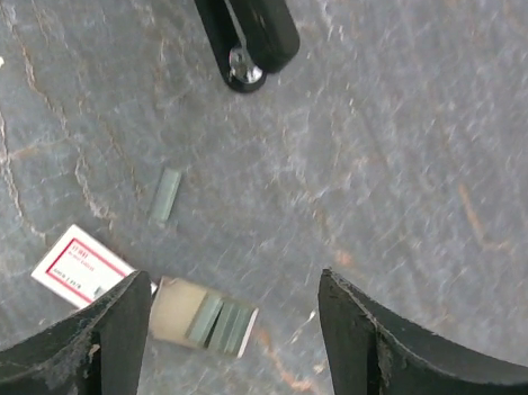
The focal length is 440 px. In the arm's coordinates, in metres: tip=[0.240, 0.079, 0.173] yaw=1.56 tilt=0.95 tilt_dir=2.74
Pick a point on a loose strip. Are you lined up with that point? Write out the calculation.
Loose strip: at (166, 195)
Going straight down, the gripper lands at: (119, 251)
Error right in the picture ≈ 0.032 m
Error up in the picture ≈ 0.037 m
Picture right, in the arm's axes = (cos(yaw), sin(yaw)) = (cos(1.56), sin(1.56)) = (0.011, 1.000)
Picture up, in the arm's axes = (-sin(yaw), cos(yaw)) = (-1.000, 0.011)
Move = error right * picture right + error up * picture up = 0.032 * (0.011, 1.000) + 0.037 * (-1.000, 0.011) = (-0.037, 0.032) m
New position = tip + move = (0.240, 0.079) + (-0.037, 0.032) = (0.203, 0.111) m
Length of the move = sqrt((-0.037)^2 + 0.032^2) = 0.049 m
Lined up (within 0.02 m)? 0.049 >= 0.02, so no
